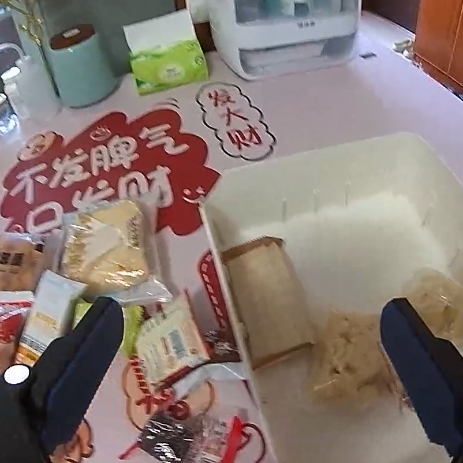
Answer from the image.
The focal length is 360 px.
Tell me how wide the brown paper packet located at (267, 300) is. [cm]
6.4 cm
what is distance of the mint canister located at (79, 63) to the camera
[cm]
52.6 cm
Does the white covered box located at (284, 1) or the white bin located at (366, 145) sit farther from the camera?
The white covered box
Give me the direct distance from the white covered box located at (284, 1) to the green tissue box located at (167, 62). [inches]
8.8 in
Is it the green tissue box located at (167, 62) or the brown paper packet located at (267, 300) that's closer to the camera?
The brown paper packet
